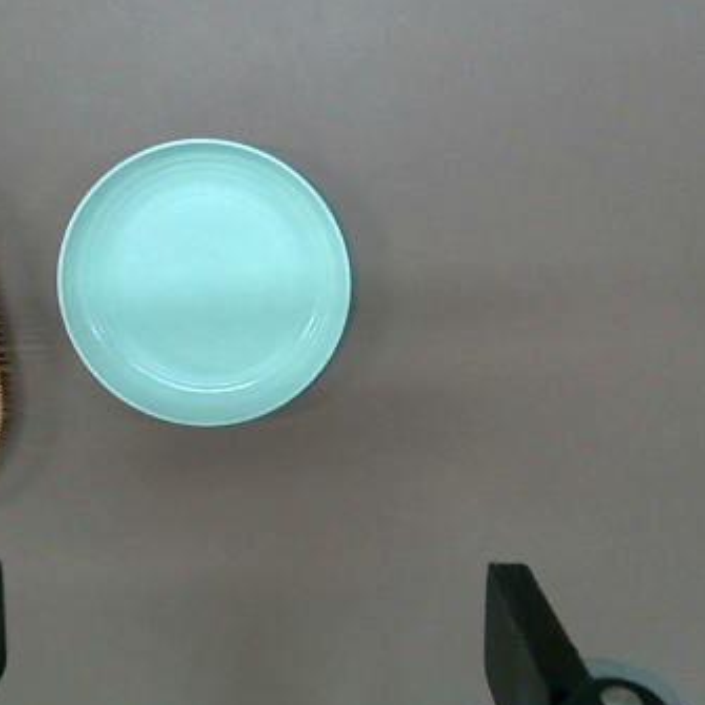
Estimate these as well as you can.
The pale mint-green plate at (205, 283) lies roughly 16.3 in from the fingertips.
